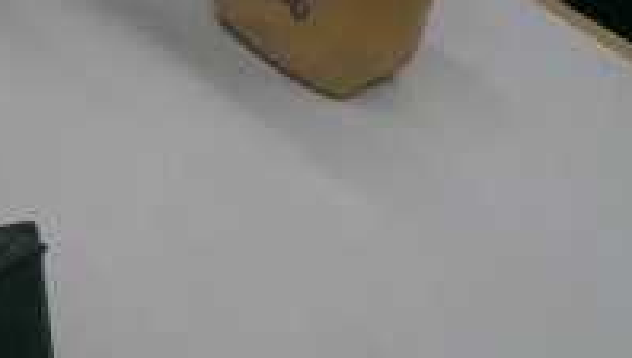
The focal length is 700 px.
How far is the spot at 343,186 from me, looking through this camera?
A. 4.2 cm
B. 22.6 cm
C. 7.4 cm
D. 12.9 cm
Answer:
B. 22.6 cm
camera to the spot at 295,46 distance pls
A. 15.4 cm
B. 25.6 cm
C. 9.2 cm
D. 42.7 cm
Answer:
B. 25.6 cm
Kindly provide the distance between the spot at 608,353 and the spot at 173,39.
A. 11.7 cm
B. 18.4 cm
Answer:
B. 18.4 cm
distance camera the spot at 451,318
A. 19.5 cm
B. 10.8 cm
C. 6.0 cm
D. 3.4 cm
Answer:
A. 19.5 cm
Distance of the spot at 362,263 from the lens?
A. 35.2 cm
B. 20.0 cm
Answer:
B. 20.0 cm
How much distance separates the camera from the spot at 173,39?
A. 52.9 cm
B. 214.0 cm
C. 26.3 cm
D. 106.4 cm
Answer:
C. 26.3 cm
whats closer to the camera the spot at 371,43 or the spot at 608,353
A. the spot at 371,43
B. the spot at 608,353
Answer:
B. the spot at 608,353
